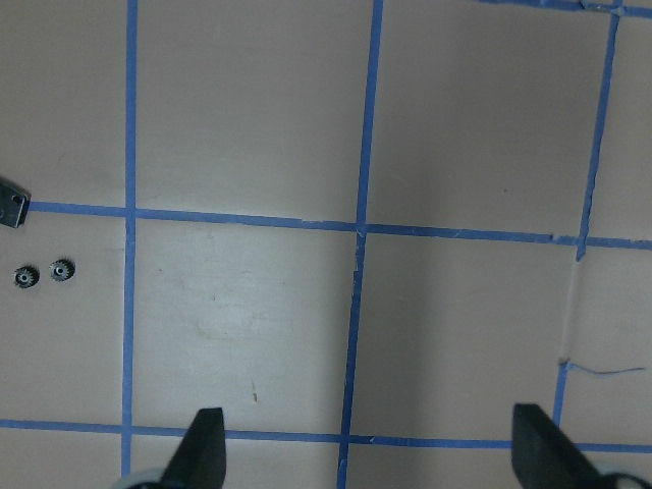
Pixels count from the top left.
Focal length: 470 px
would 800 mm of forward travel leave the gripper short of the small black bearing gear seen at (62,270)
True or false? false
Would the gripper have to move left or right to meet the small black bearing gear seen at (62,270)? left
